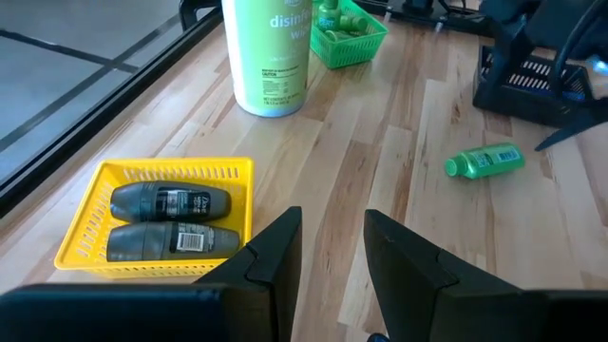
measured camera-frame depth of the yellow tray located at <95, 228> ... 279 millimeters
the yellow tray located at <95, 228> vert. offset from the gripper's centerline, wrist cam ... down 87 millimeters
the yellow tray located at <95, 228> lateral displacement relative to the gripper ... left 203 millimeters
